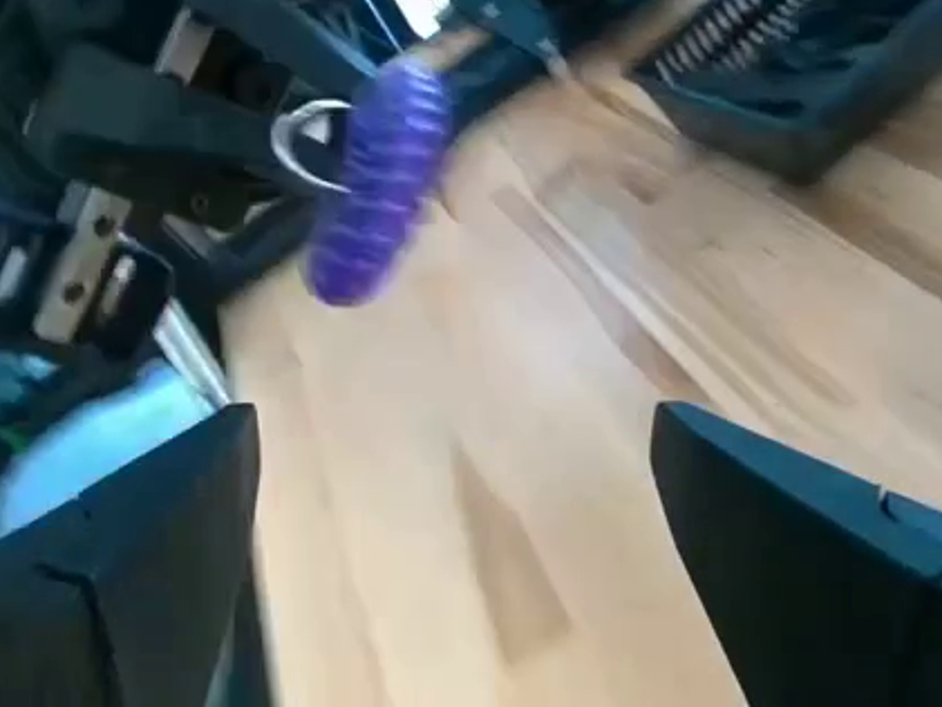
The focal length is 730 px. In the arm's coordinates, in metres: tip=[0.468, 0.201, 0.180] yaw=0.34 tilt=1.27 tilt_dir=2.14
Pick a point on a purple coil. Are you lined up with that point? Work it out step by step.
Purple coil: pixel (399, 124)
Going straight down, the gripper lands: below the picture
Gap right in the picture ≈ 0.008 m
Gap up in the picture ≈ 0.040 m
Picture right, in the arm's axes = (cos(yaw), sin(yaw)) = (cos(0.34), sin(0.34)) = (0.943, 0.333)
Picture up, in the arm's axes = (-sin(yaw), cos(yaw)) = (-0.333, 0.943)
Move = gap right × picture right + gap up × picture up = 0.008 × (0.943, 0.333) + 0.040 × (-0.333, 0.943) = (-0.006, 0.040) m
Goal = tip + move = (0.468, 0.201) + (-0.006, 0.040) = (0.462, 0.241) m
Length of the move = √((-0.006)² + 0.040²) = 0.040 m
Lined up (within 0.02 m)? 0.040 ≥ 0.02, so no
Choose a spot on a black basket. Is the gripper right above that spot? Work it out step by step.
Black basket: pixel (768, 3)
Going straight down, the gripper lands: below the picture
Gap right in the picture ≈ 0.121 m
Gap up in the picture ≈ 0.330 m
Picture right, in the arm's axes = (cos(yaw), sin(yaw)) = (cos(0.34), sin(0.34)) = (0.943, 0.333)
Picture up, in the arm's axes = (-sin(yaw), cos(yaw)) = (-0.333, 0.943)
Move = gap right × picture right + gap up × picture up = 0.121 × (0.943, 0.333) + 0.330 × (-0.333, 0.943) = (0.004, 0.351) m
Goal = tip + move = (0.468, 0.201) + (0.004, 0.351) = (0.472, 0.552) m
Length of the move = √(0.004² + 0.351²) = 0.351 m
Lined up (within 0.02 m)? 0.351 ≥ 0.02, so no
